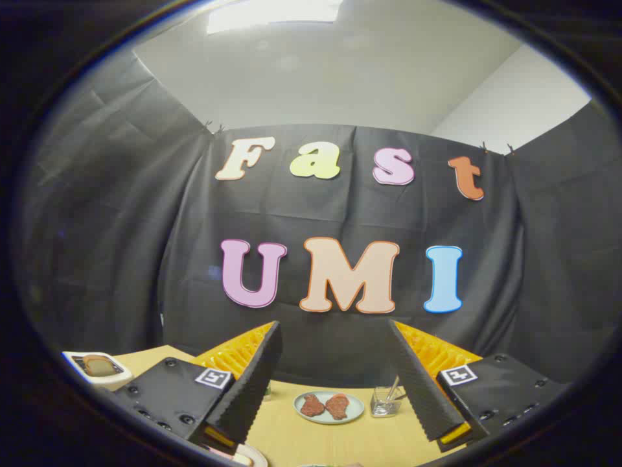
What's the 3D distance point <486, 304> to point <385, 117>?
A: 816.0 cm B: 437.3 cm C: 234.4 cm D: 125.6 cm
C
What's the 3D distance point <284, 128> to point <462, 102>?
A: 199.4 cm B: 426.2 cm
A
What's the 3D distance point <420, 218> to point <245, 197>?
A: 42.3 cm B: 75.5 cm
B
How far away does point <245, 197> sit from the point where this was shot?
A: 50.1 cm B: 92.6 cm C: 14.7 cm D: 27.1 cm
B
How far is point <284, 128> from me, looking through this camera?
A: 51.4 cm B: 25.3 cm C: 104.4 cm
C
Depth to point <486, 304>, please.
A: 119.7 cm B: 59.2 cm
B
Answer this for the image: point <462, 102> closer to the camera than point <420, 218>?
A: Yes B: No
B
